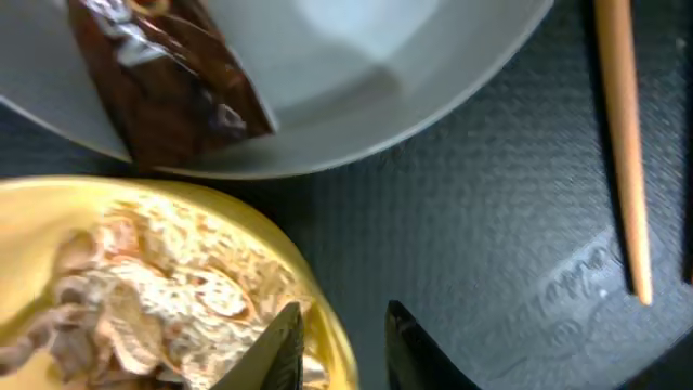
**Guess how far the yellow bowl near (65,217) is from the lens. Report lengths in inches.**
Roughly 4.0 inches.

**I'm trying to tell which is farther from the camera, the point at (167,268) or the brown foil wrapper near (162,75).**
The point at (167,268).

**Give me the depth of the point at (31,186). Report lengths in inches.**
Roughly 3.5 inches.

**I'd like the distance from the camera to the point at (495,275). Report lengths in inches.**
Roughly 5.4 inches.

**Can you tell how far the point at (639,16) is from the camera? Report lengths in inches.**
Roughly 4.5 inches.

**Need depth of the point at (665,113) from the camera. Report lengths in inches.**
Roughly 4.9 inches.

